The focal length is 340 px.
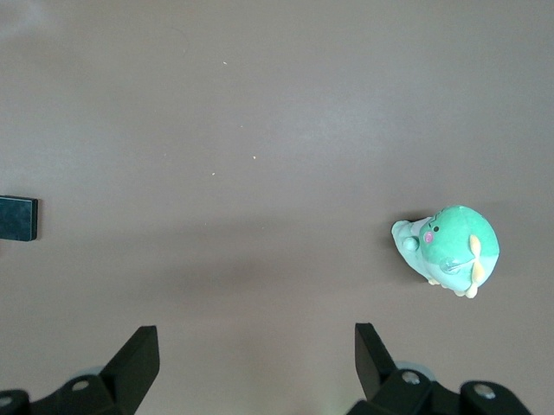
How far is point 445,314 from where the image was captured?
0.648 m

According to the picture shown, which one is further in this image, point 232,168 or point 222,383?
point 222,383

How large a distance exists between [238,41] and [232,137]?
0.568ft

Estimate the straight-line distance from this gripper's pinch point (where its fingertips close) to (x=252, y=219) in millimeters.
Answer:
480

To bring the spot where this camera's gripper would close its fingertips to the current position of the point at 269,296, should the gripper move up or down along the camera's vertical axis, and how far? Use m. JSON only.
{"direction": "down", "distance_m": 0.114}

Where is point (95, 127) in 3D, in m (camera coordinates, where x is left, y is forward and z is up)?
(0.348, 0.631, 0.155)

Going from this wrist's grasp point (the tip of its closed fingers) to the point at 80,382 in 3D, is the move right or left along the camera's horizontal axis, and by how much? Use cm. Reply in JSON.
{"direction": "left", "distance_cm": 5.0}

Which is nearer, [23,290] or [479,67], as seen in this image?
[479,67]

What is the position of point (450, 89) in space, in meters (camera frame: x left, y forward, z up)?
(-0.308, 0.597, 0.215)

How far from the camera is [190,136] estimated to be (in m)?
0.626

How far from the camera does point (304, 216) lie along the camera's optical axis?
63.6cm

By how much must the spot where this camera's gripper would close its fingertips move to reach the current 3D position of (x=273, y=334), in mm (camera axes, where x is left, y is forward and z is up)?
(0, 504, -191)

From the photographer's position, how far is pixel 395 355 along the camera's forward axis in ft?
2.173

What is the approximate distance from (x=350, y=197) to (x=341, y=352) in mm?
311

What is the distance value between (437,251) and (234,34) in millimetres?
503

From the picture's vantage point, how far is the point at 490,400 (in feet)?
0.301

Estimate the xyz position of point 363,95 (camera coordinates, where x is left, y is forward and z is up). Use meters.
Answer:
(-0.152, 0.605, 0.206)

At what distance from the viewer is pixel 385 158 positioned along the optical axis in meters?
0.617

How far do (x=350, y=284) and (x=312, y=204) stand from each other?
173mm

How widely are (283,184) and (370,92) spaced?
0.229 metres

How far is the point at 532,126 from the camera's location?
0.599 metres

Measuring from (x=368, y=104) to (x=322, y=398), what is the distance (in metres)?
0.588

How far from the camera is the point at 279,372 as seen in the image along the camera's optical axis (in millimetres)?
678

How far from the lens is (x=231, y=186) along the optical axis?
2.081 ft
